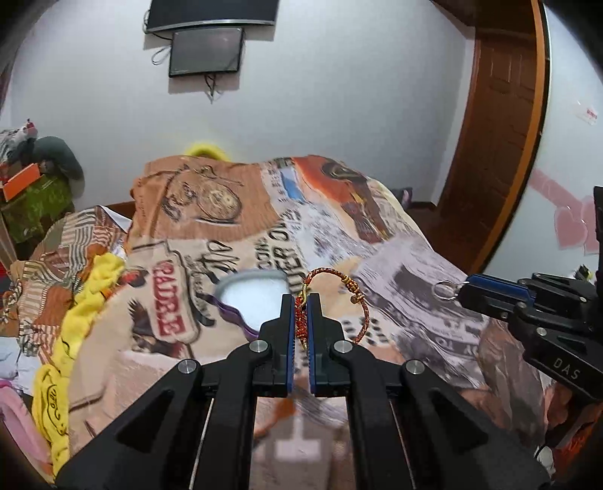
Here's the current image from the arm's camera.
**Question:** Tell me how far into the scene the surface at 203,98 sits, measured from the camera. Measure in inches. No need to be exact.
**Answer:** 41 inches

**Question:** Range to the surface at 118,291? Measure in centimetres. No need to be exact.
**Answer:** 25 centimetres

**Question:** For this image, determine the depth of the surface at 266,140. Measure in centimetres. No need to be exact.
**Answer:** 132 centimetres

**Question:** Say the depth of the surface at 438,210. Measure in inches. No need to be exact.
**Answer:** 79 inches

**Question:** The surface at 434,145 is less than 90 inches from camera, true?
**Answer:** yes

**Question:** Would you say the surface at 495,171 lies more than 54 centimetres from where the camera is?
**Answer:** yes

